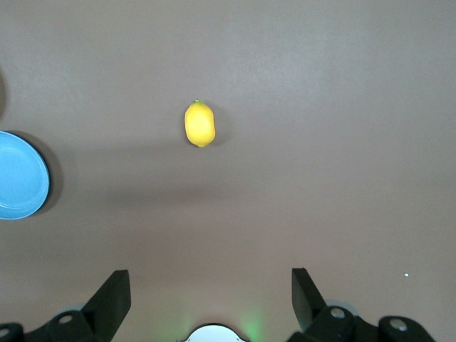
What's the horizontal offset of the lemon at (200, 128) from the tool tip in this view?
Left: 4.0 cm

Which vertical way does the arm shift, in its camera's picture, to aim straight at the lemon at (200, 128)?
Up

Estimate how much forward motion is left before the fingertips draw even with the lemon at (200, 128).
36.3 cm

